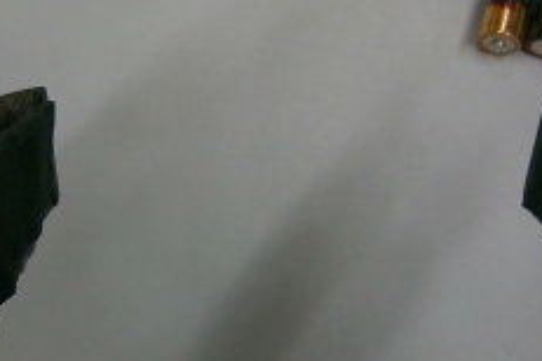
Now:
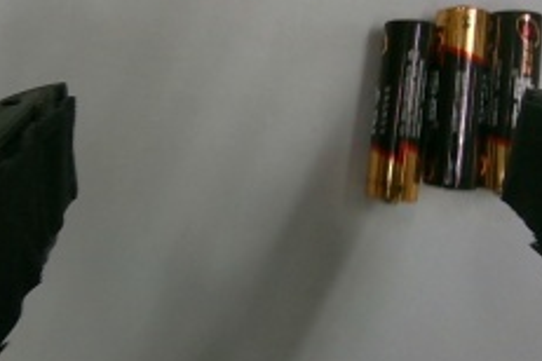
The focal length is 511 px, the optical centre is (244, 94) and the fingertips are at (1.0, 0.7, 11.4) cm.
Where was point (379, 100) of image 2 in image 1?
out of view
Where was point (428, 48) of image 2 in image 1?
out of view
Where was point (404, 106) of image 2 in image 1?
out of view
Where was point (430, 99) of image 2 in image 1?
out of view
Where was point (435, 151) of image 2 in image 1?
[539, 12]
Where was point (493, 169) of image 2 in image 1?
out of view
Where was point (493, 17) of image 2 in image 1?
out of view
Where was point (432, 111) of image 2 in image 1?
out of view
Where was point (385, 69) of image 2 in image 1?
out of view
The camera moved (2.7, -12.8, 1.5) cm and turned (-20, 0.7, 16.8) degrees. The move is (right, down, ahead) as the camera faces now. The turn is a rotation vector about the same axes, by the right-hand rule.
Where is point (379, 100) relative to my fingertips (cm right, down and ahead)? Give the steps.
Same point in image 1: out of view, so can't triangulate
Estimated depth: about 14.2 cm
Right of the camera = (x - centre x) * depth / focal length = (379 - 244) * 14.2 / 511 = 3.8 cm
Down from the camera = (y - centre y) * depth / focal length = (100 - 94) * 14.2 / 511 = 0.2 cm
From the fingertips = (right, down, depth) - fingertips = (3.8, 0.2, 14.2) - (1.0, 0.7, 11.4) = (2.8, -0.5, 2.8) cm
Between the fingers? no
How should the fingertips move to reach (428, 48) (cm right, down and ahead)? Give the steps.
Same point in image 1: out of view, so can't triangulate
Estimated depth: about 13.7 cm
Right of the camera = (x - centre x) * depth / focal length = (428 - 244) * 13.7 / 511 = 4.9 cm
Down from the camera = (y - centre y) * depth / focal length = (48 - 94) * 13.7 / 511 = -1.2 cm
From the fingertips = (right, down, depth) - fingertips = (4.9, -1.2, 13.7) - (1.0, 0.7, 11.4) = (3.9, -1.9, 2.3) cm
Between the fingers? no
